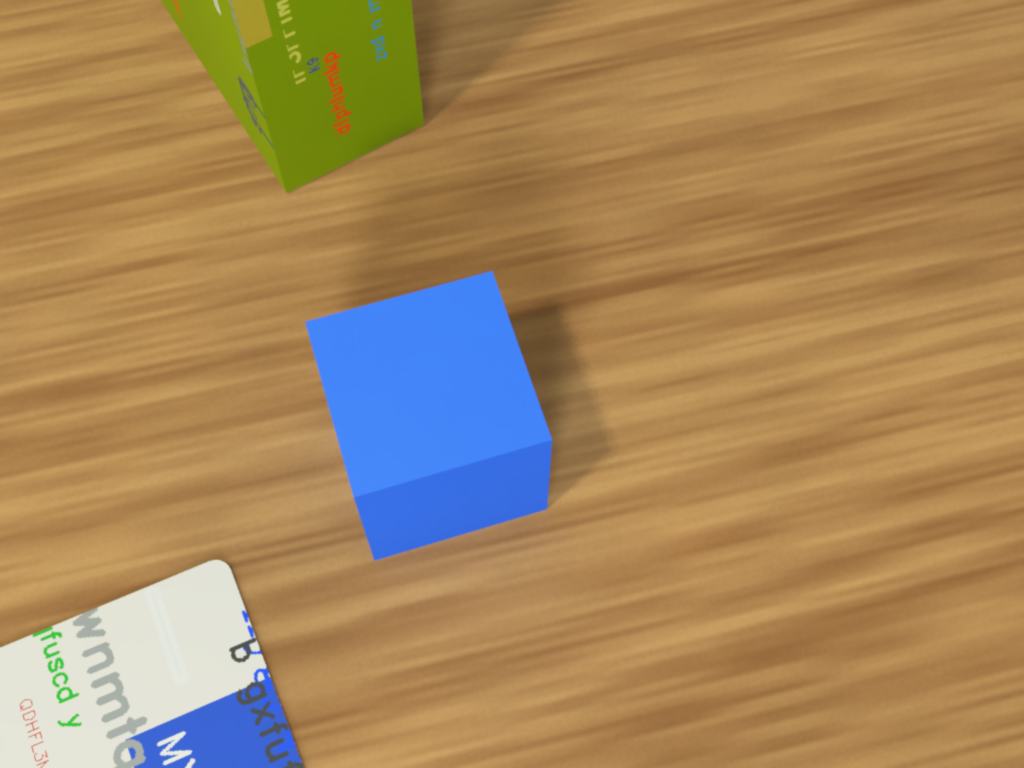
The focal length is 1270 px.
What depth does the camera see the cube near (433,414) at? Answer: 21.9 centimetres
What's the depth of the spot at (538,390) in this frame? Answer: 26.0 centimetres
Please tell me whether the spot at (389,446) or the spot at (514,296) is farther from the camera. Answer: the spot at (514,296)
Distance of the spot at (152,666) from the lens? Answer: 23.5 centimetres
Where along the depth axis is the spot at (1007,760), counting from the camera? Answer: 22.8 centimetres
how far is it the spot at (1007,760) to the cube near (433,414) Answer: 12.0 centimetres
